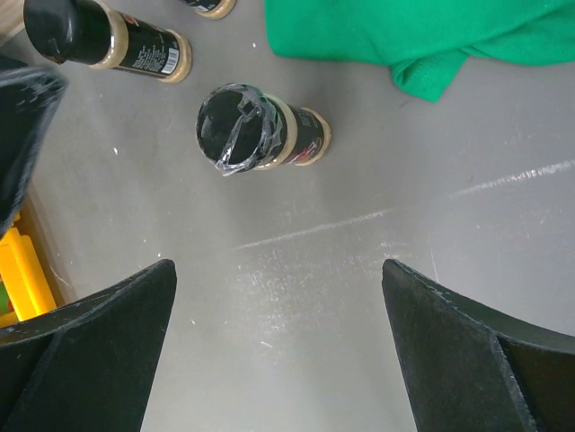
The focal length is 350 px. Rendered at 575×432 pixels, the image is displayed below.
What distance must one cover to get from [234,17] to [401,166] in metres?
0.17

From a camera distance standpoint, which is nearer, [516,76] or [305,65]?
[516,76]

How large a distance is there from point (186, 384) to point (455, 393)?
1.104 ft

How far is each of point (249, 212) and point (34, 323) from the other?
0.21 meters

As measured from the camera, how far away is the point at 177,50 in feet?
0.87

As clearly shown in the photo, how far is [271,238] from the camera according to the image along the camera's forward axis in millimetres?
288

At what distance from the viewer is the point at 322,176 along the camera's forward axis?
0.855ft

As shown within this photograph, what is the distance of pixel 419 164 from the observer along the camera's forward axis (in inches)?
9.19

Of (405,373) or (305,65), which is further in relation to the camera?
(305,65)

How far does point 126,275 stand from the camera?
361 millimetres

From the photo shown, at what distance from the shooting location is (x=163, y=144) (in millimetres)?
310

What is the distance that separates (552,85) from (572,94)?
12 mm

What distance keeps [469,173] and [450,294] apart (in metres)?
0.15

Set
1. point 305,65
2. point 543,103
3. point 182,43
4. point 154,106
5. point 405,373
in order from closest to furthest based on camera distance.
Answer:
point 405,373, point 543,103, point 305,65, point 182,43, point 154,106

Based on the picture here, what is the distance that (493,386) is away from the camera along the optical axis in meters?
0.07

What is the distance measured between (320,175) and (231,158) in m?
0.11

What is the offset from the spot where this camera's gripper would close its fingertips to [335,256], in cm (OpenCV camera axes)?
(4.0, 0.9, 12.1)

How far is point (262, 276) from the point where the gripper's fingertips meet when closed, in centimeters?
15.3

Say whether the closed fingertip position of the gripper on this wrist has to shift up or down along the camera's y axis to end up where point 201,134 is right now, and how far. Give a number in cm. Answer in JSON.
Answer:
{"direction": "up", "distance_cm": 6.1}

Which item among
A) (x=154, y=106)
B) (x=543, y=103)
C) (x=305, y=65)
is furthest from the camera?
(x=154, y=106)

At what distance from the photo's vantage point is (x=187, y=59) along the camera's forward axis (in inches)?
10.80

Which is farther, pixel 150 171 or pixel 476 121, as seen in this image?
pixel 150 171

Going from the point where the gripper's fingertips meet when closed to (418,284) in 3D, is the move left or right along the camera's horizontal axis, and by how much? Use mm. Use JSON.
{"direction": "right", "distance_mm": 45}

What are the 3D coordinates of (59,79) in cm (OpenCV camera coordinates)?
(-11.4, -7.0, 17.4)

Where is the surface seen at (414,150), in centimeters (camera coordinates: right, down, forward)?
(8.4, -4.5, 23.3)

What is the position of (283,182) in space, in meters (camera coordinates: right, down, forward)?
(-0.003, -0.028, 0.274)

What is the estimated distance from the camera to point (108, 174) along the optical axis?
0.34 metres
